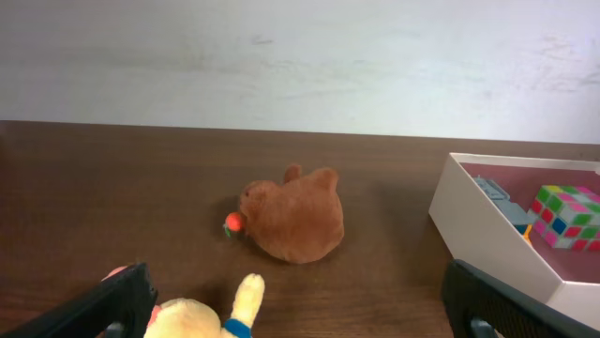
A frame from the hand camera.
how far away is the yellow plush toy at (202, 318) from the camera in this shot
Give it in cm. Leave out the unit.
20.4

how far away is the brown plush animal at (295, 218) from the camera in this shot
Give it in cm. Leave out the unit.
29.7

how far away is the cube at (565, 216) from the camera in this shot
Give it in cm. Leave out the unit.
34.8

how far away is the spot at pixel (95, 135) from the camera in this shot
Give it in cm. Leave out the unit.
55.4

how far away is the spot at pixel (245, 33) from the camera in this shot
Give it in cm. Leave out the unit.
53.4

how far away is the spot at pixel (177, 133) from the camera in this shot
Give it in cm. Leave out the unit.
58.4

